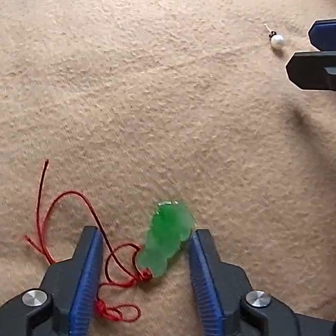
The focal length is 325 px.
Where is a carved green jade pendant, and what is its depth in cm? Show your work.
Pixel: (166, 238)
Edges: (145, 269), (184, 203)
Size in the image = √((184 - 145)² + (269 - 203)²) = 77 px
True size ≈ 3.0 cm
Distance = focal length · true size / size in the image = 325 · 3.0 / 77 = 12.7 cm
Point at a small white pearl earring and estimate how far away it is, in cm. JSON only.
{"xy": [277, 43], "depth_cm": 16.1}
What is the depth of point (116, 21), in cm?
15.8
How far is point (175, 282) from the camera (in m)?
0.116
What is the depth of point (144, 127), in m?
0.137
